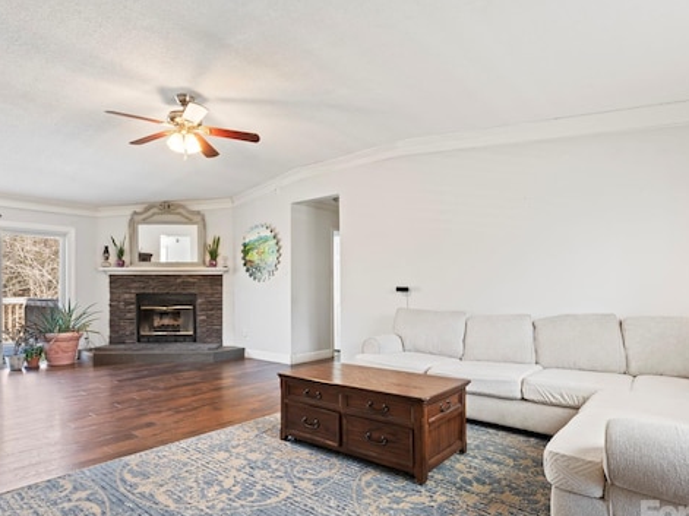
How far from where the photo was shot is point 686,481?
160 cm

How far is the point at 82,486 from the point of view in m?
2.41

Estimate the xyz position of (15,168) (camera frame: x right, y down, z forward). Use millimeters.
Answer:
(-4055, -1094, 5235)

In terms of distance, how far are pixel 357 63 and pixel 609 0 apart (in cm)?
151

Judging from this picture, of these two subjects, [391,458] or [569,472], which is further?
[391,458]

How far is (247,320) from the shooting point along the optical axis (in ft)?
23.1

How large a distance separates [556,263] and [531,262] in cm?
21

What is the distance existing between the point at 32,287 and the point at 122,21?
19.8 ft

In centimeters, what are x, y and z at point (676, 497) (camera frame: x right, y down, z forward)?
(121, 88, 163)

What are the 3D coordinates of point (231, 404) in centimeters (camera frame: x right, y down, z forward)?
(-112, 145, 422)

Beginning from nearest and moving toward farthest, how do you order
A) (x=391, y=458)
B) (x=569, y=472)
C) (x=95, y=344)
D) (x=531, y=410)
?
(x=569, y=472)
(x=391, y=458)
(x=531, y=410)
(x=95, y=344)

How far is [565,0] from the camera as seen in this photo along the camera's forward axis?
2.54 meters

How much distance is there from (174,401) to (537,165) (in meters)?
4.27

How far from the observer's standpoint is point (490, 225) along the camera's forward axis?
456cm

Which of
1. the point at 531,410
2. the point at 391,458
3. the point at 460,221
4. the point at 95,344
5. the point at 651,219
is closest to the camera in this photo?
the point at 391,458

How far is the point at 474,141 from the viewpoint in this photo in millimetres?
4609

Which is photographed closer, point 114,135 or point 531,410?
point 531,410

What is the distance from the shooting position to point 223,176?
6.14m

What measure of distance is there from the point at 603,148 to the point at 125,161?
5.10 meters

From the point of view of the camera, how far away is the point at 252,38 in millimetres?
2802

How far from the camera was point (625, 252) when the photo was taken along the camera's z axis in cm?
396

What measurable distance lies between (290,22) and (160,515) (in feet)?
9.24
